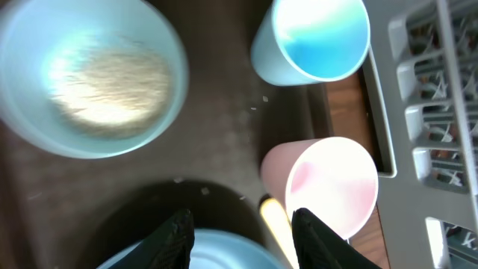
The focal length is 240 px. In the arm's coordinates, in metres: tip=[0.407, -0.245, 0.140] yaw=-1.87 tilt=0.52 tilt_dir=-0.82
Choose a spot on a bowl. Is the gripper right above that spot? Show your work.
Bowl: at (45, 25)
Going straight down, the gripper lands at: (198, 169)
Gap right in the image ≈ -0.114 m
Gap up in the image ≈ 0.111 m
Image right, in the arm's axes = (cos(yaw), sin(yaw)) = (cos(-1.87), sin(-1.87)) = (-0.295, -0.956)
Image up, in the arm's axes = (-sin(yaw), cos(yaw)) = (0.956, -0.295)
Move = gap right × image right + gap up × image up = -0.114 × (-0.295, -0.956) + 0.111 × (0.956, -0.295) = (0.140, 0.076) m
Goal = tip + move = (0.407, -0.245) + (0.140, 0.076) = (0.547, -0.169) m
Distance to move = √(0.140² + 0.076²) = 0.159 m
Lined up (within 0.02 m)? 0.159 ≥ 0.02, so no
